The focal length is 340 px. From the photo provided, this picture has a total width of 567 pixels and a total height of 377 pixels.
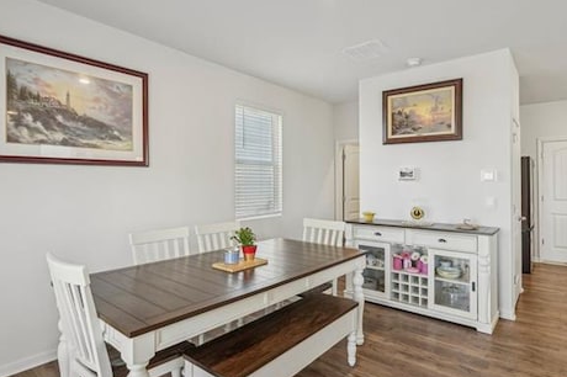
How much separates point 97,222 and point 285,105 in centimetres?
288

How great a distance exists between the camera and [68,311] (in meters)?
1.54

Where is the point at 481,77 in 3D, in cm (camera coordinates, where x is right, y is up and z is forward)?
(201, 114, 340)

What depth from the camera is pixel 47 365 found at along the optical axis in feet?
8.18

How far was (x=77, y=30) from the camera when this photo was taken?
8.63 ft

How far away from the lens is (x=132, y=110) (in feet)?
9.77

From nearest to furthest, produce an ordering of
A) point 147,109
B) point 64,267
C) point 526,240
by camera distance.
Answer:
point 64,267 < point 147,109 < point 526,240

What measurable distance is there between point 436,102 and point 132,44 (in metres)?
3.11

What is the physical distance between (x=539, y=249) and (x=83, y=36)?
688cm

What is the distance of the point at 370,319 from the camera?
3.30 meters

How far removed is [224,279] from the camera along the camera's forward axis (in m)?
2.00

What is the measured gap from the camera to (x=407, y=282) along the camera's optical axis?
3.48m

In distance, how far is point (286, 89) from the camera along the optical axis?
15.6ft

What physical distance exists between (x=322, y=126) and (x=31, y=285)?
4.28 m

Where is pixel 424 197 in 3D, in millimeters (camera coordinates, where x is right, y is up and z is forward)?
(1589, -99, 3804)

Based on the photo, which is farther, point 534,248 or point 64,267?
point 534,248

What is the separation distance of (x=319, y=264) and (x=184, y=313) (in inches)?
42.1

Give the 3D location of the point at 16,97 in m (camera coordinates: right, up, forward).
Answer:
(-1.85, 0.63, 2.33)

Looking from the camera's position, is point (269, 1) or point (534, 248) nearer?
point (269, 1)

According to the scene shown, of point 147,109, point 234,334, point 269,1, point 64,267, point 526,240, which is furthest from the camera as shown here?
point 526,240

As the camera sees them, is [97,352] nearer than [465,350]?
Yes

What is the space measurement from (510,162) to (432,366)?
207 centimetres

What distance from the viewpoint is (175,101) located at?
3348 mm
